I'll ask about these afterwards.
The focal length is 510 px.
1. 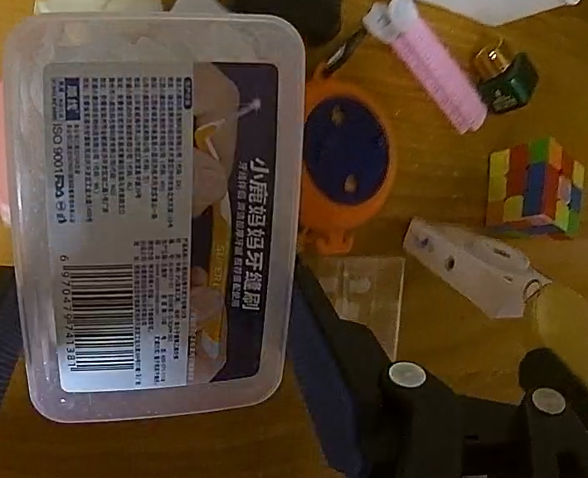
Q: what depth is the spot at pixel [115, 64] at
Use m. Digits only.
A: 0.078
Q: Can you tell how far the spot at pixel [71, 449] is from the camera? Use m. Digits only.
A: 0.219
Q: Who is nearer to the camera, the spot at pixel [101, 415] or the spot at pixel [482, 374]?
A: spot at pixel [101, 415]
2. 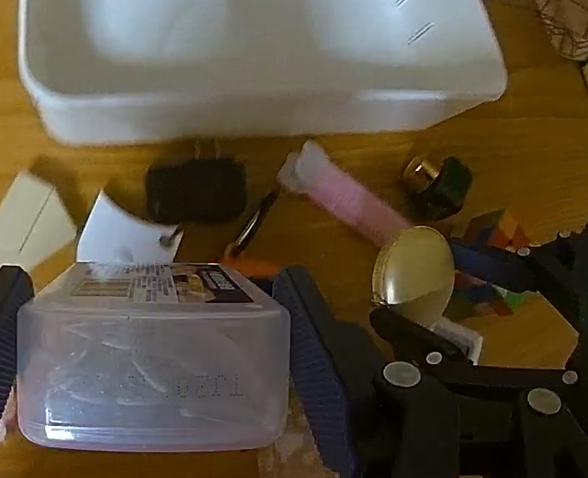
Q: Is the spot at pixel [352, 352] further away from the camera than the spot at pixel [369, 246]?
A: No
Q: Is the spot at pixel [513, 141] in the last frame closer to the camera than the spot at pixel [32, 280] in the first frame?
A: No
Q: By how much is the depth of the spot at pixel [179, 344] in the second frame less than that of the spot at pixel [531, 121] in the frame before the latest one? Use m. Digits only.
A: 0.292
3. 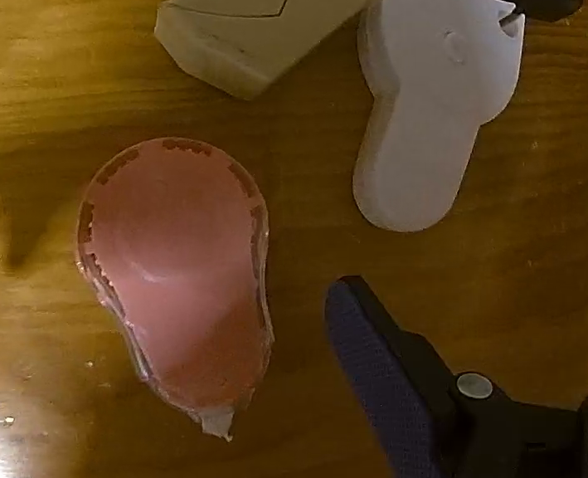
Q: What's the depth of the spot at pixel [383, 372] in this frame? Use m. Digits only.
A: 0.094
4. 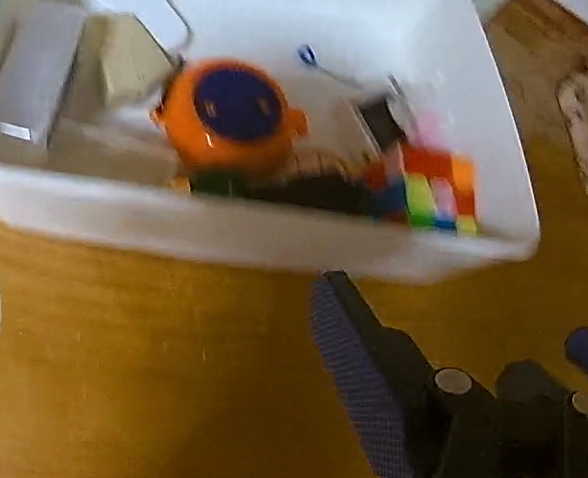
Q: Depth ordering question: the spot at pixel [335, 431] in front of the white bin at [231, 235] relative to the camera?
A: No
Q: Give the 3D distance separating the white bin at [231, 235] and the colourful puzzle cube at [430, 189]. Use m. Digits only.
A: 0.116
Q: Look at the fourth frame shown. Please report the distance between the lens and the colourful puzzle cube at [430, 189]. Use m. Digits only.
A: 0.275
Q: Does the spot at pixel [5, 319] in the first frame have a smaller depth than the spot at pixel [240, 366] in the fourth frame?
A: Yes
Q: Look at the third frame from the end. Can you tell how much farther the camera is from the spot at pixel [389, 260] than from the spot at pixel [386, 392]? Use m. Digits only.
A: 0.170
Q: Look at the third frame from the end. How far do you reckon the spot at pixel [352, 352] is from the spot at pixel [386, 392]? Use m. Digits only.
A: 0.012
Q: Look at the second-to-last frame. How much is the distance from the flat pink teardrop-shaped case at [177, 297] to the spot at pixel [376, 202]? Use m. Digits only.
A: 0.058
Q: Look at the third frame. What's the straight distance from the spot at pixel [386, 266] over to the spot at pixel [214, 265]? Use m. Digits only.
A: 0.058
